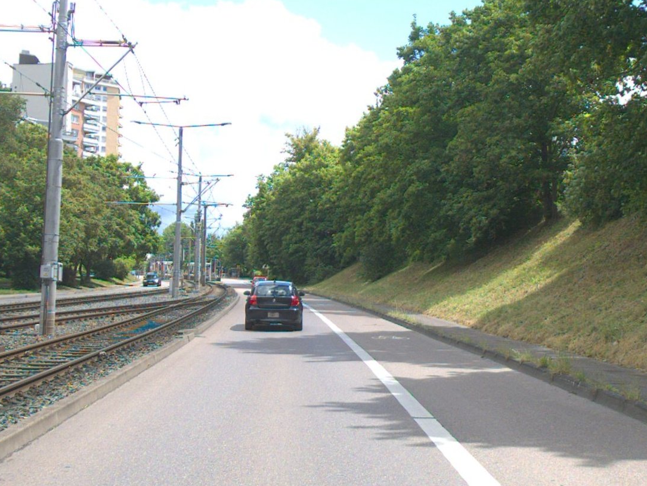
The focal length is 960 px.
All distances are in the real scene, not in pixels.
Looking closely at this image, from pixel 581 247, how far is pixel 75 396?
25246mm

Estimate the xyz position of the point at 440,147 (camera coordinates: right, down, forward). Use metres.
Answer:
(6.48, -5.01, 53.32)

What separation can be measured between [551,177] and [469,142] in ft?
13.1

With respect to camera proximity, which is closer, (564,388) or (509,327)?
(564,388)

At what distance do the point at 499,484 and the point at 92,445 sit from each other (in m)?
3.76

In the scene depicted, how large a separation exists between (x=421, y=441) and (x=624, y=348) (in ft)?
27.1

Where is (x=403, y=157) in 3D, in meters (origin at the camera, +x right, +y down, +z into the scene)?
(4.50, -4.57, 54.36)

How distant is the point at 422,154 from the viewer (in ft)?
180

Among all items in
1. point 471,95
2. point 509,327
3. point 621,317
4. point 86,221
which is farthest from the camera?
point 86,221

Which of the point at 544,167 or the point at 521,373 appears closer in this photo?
the point at 521,373

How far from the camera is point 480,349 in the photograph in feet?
65.6

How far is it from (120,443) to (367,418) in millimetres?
2916

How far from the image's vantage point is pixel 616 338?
17459 millimetres

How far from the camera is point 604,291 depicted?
2268cm

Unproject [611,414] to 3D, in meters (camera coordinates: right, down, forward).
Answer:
(3.31, 1.87, 11.01)

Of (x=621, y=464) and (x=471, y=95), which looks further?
(x=471, y=95)

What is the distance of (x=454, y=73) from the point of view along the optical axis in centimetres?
5213

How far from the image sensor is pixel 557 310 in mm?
23239

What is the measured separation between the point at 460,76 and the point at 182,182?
2058 cm

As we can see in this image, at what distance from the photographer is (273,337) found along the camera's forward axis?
2558 centimetres

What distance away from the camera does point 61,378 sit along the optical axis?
1444 centimetres

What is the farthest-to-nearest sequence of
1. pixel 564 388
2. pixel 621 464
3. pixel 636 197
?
pixel 636 197 > pixel 564 388 > pixel 621 464

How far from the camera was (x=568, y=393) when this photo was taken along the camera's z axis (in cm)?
1301
